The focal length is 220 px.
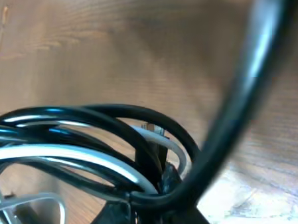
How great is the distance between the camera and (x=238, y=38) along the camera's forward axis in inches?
8.46

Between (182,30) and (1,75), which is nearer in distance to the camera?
(182,30)

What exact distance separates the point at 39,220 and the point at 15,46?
0.536 metres

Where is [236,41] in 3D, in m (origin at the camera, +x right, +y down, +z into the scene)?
(0.087, -0.070, 0.217)

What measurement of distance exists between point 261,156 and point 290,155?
0.072 ft

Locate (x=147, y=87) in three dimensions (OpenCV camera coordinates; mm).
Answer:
(-3, -33, 288)

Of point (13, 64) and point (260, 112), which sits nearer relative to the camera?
point (260, 112)

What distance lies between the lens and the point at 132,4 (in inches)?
12.79

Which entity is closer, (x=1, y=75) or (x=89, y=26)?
(x=89, y=26)

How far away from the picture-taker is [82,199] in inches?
13.98

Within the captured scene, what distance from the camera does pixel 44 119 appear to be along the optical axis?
0.288 ft

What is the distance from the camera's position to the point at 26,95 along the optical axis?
0.566 meters

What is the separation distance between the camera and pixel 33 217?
18.02 inches

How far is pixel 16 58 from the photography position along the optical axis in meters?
0.658

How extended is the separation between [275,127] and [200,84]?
8.5 centimetres

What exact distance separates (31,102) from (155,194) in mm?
552

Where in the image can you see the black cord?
(98, 115)

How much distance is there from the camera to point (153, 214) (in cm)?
6.5
